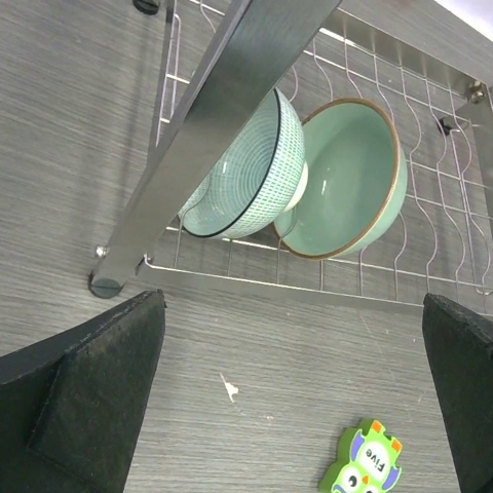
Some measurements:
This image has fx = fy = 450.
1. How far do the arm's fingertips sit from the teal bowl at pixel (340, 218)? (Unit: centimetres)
16.8 centimetres
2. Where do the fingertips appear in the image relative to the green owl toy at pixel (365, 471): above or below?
Above
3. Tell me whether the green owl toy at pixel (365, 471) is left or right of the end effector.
Right
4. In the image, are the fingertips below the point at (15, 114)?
Yes
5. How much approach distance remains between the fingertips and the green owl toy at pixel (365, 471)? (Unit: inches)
0.3 inches
